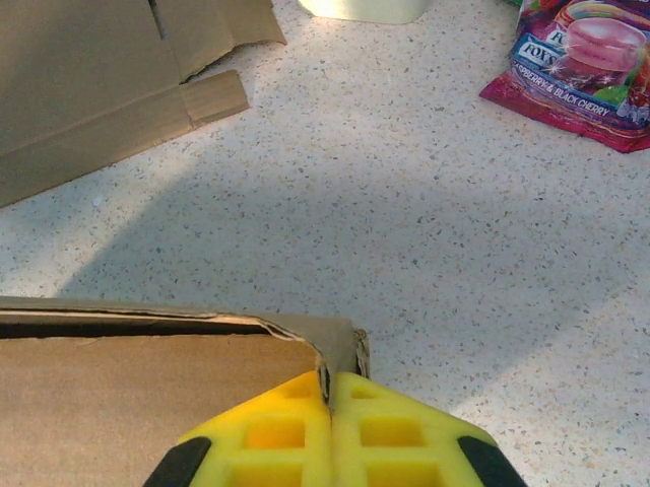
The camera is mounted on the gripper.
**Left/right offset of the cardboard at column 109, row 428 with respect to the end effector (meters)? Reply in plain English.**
Relative to the jaws, the side-to-side position of the cardboard at column 109, row 428 is 0.105 m left.

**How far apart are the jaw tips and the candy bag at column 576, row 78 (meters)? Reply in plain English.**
From the end effector fingertips to the candy bag at column 576, row 78 it is 0.288 m.

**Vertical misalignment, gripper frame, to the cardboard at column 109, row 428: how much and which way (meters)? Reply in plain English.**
The gripper's vertical error to the cardboard at column 109, row 428, expressed in its own frame, is 0.087 m down.

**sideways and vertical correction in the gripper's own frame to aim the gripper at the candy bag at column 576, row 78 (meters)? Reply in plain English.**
The sideways and vertical offset from the gripper's axis to the candy bag at column 576, row 78 is 0.169 m right and 0.057 m up.

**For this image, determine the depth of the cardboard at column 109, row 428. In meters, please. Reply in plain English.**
The cardboard at column 109, row 428 lies at roughly 0.186 m from the camera.

